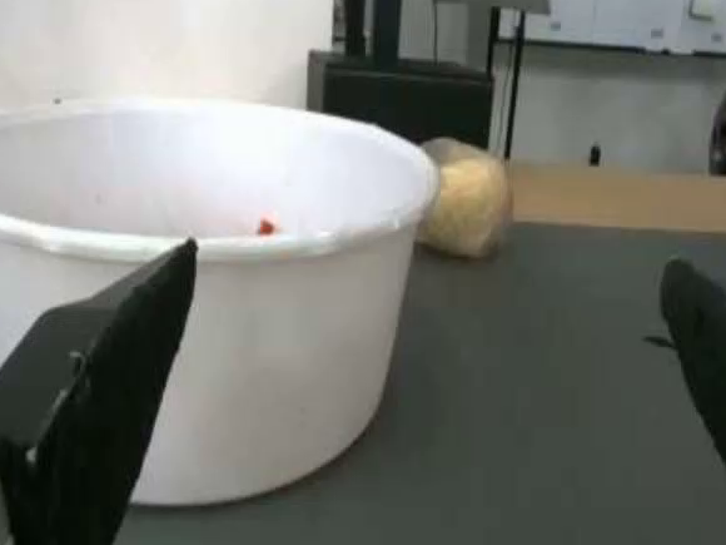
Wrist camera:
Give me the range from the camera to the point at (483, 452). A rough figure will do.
0.30 meters
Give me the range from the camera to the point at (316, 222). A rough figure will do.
0.39 meters
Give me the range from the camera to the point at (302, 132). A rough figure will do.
0.39 meters
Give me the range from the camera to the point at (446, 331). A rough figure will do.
0.40 meters
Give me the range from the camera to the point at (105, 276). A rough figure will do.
0.20 meters
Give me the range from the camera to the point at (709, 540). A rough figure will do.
0.26 meters
